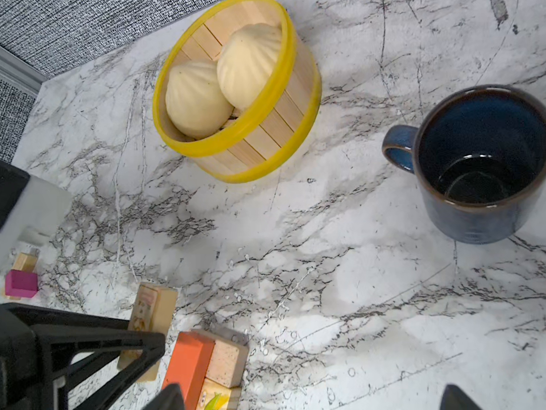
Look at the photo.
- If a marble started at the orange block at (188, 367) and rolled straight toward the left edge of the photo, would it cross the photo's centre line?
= no
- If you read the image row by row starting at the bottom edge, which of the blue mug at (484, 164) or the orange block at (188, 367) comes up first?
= the orange block
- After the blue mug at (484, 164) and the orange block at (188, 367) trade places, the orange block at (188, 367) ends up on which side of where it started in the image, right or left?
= right
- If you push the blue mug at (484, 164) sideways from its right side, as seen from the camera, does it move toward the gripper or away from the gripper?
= toward the gripper
